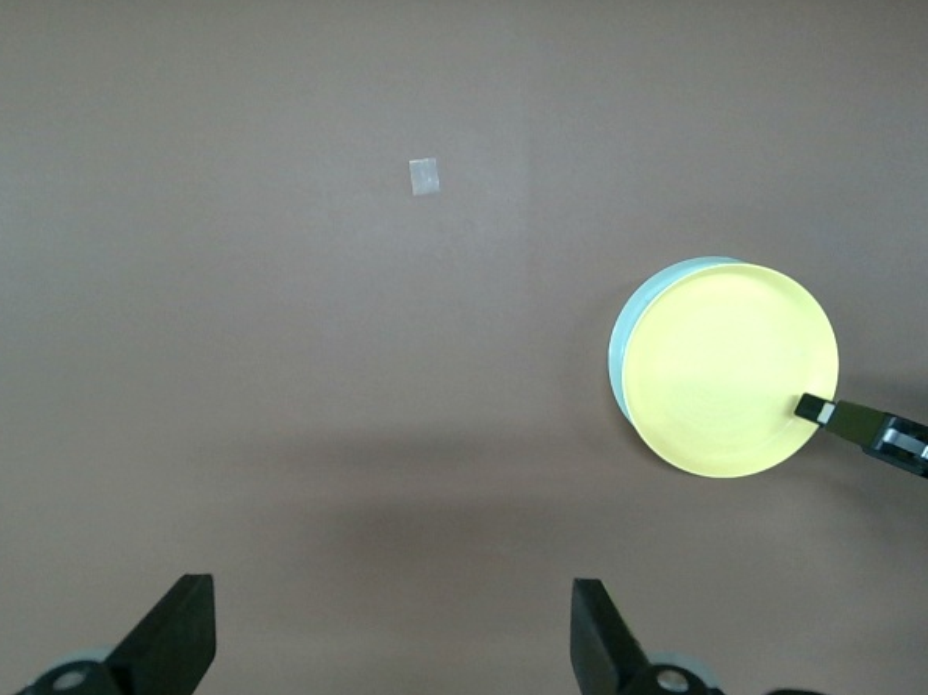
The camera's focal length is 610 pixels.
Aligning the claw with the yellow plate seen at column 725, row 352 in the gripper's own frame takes 0.263 meters to the right and 0.040 meters up.
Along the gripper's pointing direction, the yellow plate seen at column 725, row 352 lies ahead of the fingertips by 0.363 meters.
